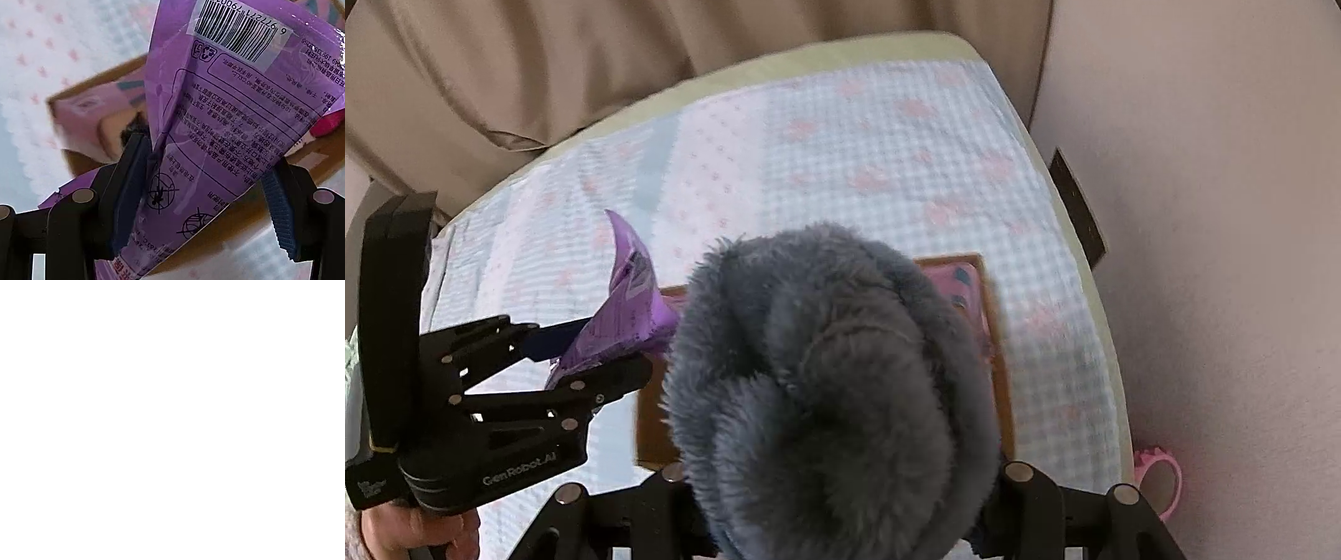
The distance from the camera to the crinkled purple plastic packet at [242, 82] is 99 mm.
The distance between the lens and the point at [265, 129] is 98 mm.
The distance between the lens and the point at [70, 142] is 264 mm.
